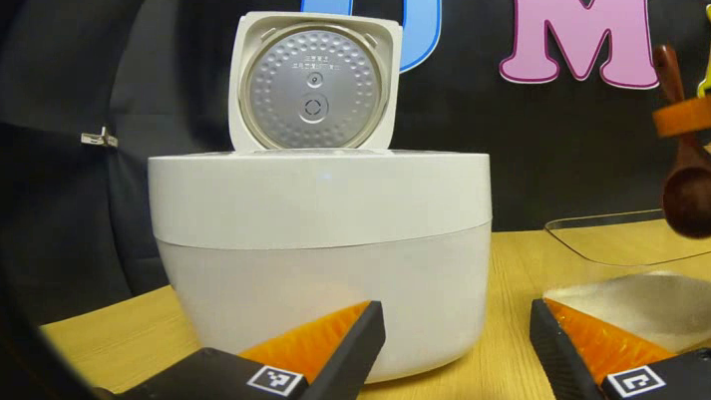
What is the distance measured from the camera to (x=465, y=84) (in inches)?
19.97

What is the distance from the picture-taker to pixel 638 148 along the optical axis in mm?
447

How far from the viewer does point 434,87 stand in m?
0.53

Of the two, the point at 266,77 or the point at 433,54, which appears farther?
the point at 433,54

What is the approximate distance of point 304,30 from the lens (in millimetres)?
360

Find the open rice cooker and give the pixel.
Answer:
(320, 244)

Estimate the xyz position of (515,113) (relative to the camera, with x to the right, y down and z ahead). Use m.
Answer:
(0.283, -0.178, 0.502)

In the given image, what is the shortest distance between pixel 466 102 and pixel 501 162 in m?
0.15

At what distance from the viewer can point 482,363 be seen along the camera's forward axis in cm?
21.9

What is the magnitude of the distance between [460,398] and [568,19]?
2.127 ft

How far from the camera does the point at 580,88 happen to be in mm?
441

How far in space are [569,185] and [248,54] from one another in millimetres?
622

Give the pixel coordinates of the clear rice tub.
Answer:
[655,263]

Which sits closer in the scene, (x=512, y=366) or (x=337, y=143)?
(x=512, y=366)

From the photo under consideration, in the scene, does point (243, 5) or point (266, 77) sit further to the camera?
point (243, 5)

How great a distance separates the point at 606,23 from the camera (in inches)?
14.18

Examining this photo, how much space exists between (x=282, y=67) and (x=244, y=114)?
0.273 ft

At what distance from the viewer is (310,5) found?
52.0 cm

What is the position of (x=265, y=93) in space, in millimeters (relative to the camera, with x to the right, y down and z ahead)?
(-126, -149, 388)
